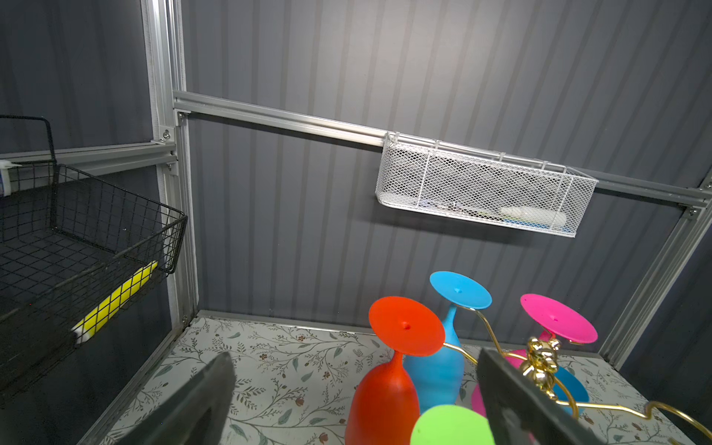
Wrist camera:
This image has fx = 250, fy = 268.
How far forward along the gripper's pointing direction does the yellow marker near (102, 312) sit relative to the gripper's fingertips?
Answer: ~119 millimetres
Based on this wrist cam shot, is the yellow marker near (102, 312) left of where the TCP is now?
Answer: yep
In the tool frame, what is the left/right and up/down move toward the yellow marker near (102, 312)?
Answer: 241 millimetres to the left and 91 millimetres down
